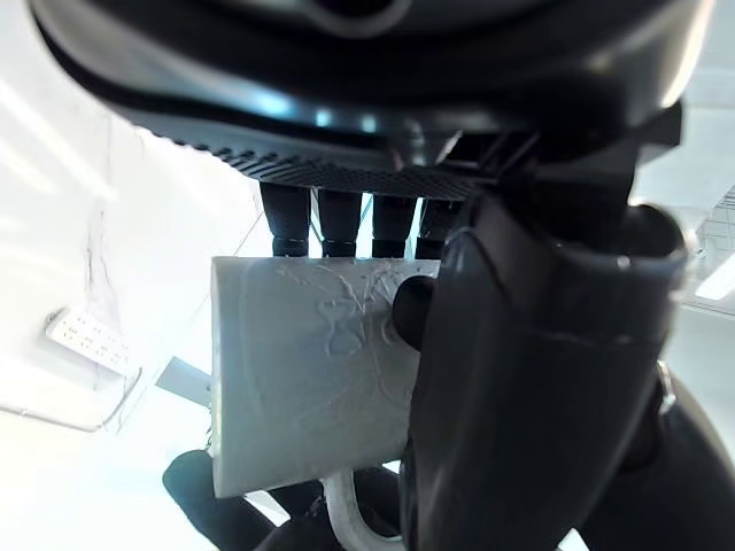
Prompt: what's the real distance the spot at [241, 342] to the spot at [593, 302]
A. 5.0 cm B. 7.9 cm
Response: B

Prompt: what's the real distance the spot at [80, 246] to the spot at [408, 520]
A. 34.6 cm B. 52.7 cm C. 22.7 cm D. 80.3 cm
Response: D

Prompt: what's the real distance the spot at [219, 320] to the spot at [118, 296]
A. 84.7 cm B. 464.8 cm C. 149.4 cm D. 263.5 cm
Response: A

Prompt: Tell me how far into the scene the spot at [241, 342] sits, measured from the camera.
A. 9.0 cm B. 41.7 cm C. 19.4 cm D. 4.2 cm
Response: A

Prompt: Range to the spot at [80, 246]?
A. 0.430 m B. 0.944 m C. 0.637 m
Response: C

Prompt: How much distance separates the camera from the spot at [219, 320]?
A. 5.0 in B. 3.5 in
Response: B

